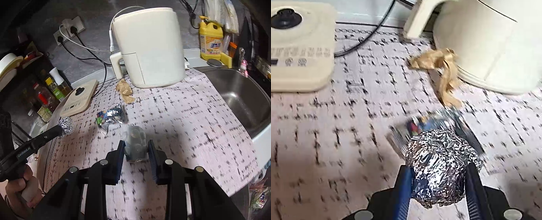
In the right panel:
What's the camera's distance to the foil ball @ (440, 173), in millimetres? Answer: 122 millimetres.
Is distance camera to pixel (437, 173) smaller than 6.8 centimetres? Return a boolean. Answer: False
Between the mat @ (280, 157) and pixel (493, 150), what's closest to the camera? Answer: The mat @ (280, 157).
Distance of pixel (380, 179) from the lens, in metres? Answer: 0.238 metres.
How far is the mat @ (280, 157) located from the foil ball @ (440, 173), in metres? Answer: 0.179 metres.
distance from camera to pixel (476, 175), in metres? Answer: 0.109 metres.
